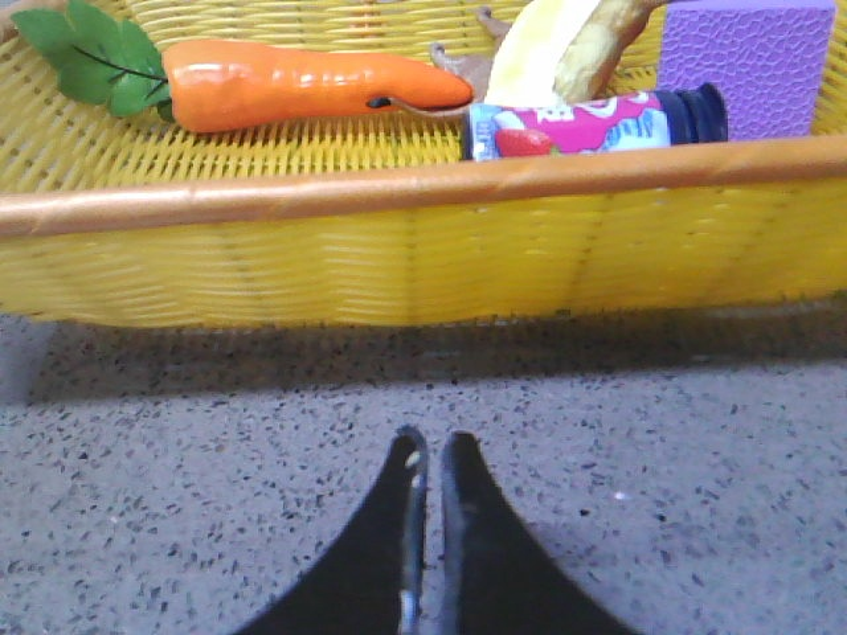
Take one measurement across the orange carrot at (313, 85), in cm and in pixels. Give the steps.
Actual span ~ 13.9 cm
Edges: (170, 85), (469, 85)
Span in pixels = 469 - 170 = 299 px
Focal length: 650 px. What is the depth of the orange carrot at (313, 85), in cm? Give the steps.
Depth = focal length * actual span / span in pixels = 650 * 13.9 / 299 = 30.2 cm
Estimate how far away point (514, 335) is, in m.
0.205
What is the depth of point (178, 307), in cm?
17.7
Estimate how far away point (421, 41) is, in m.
0.372
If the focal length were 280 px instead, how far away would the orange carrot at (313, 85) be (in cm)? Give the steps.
Depth = focal length * actual span / span in pixels = 280 * 13.9 / 299 = 13.0 cm
